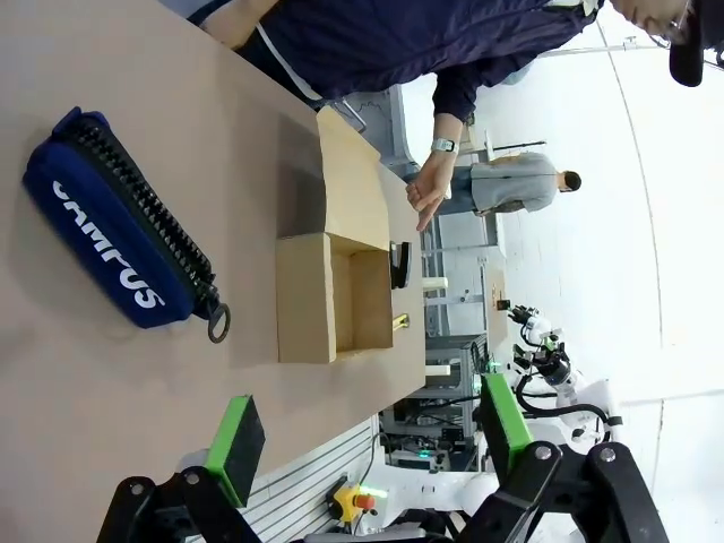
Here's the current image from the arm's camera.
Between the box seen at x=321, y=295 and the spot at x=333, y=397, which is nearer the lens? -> The box seen at x=321, y=295
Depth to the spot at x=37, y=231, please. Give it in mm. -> Around 269 mm
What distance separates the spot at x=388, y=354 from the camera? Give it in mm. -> Around 947 mm
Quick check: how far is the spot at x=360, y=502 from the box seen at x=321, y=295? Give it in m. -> Around 0.617 m
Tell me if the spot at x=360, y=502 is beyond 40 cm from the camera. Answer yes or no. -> Yes
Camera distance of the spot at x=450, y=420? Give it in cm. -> Around 276.6 cm
